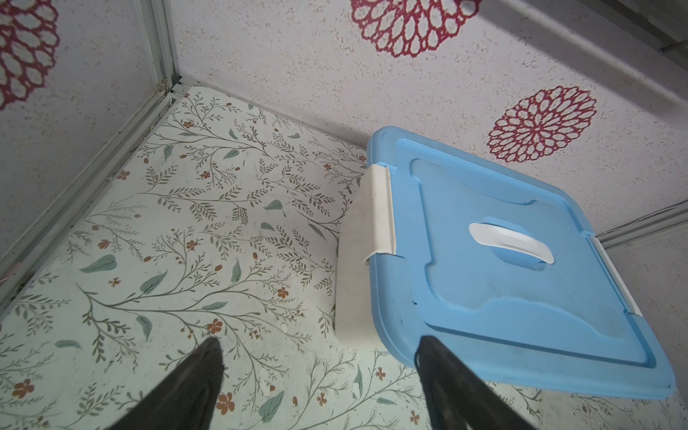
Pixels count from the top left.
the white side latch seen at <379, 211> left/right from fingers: right 5.3 centimeters
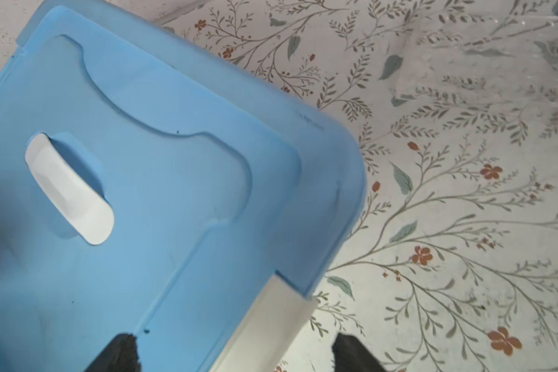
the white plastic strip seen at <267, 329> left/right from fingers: right 1.6 centimeters
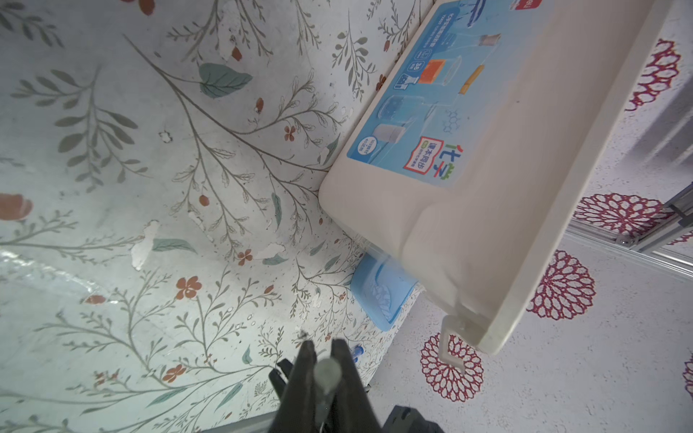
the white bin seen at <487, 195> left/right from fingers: right 10.2 centimeters
